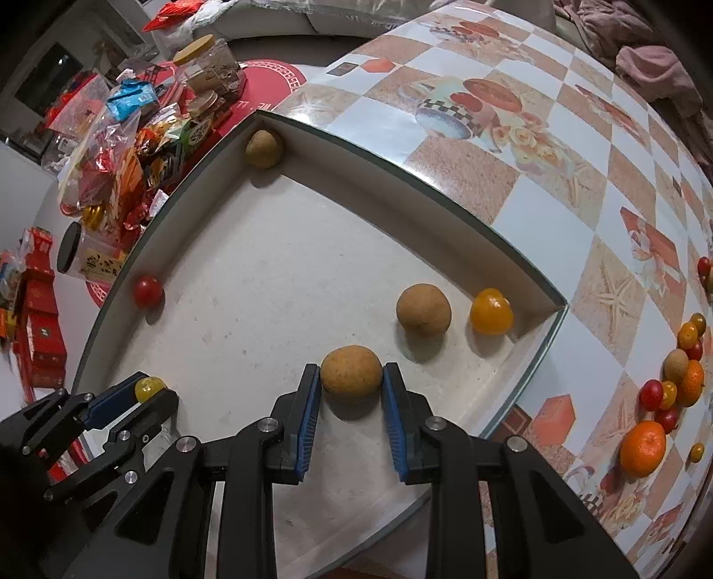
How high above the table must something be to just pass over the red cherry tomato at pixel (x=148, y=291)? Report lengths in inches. 0.7
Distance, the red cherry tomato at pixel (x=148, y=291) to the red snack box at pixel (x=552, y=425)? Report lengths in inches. 10.2
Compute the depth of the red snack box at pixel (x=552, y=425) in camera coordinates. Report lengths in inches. 4.4
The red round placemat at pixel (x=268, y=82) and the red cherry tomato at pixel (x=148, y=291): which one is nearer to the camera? red cherry tomato
